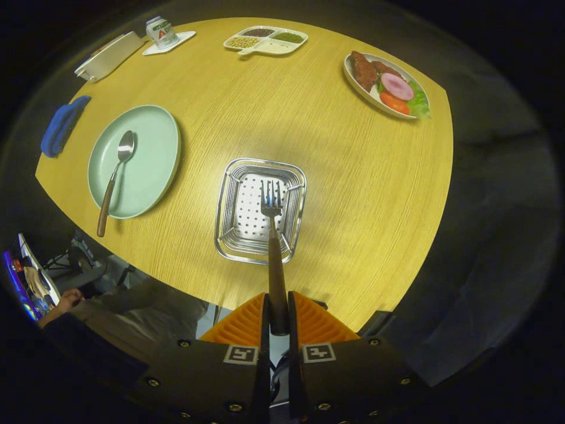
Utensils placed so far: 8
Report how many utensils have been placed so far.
8 utensils
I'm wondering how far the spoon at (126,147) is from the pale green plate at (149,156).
62 mm
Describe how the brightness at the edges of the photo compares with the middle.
The edges are very dark, while the middle is well lit.
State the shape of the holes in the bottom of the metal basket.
Small and round
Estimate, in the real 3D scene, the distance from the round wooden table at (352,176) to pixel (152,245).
332 mm
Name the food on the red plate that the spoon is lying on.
The plate is pale green and has no food.
